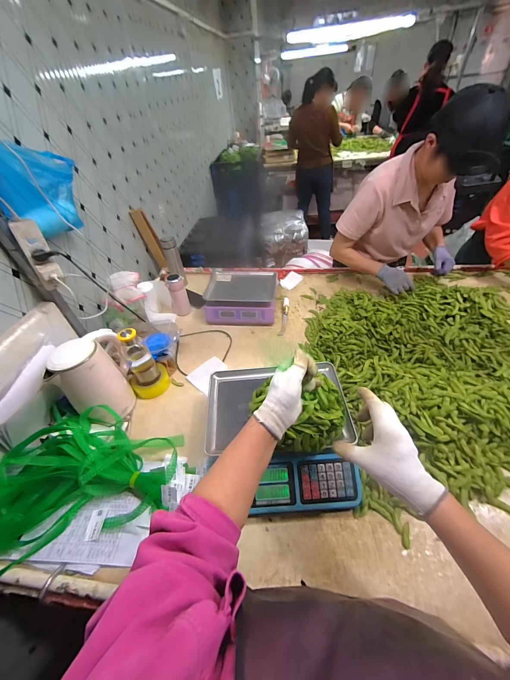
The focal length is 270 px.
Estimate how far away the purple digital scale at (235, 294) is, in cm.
110.0
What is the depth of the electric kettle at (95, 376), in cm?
74.7
